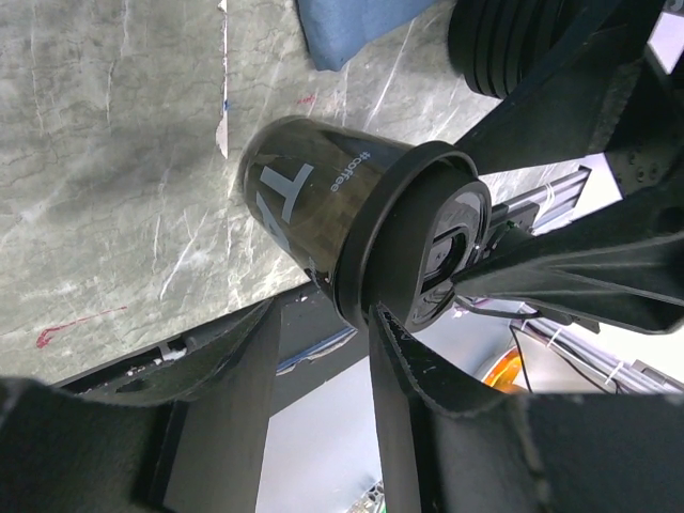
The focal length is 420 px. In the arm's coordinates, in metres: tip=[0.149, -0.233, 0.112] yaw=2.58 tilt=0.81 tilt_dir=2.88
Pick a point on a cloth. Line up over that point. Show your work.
Cloth: pixel (338, 27)
Going straight down, the gripper lands at: (184, 203)
Offset right in the picture ~ 0.084 m
Offset up in the picture ~ 0.072 m
Picture right, in the arm's axes = (cos(yaw), sin(yaw)) = (cos(2.58), sin(2.58)) = (-0.846, 0.533)
Picture up, in the arm's axes = (-sin(yaw), cos(yaw)) = (-0.533, -0.846)
Move = offset right * picture right + offset up * picture up = 0.084 * (-0.846, 0.533) + 0.072 * (-0.533, -0.846) = (-0.109, -0.016) m
Goal = tip + move = (0.149, -0.233) + (-0.109, -0.016) = (0.040, -0.249) m
Length of the move = sqrt((-0.109)**2 + (-0.016)**2) = 0.110 m
Lined up before the move (within 0.02 m)? 0.110 >= 0.02, so no
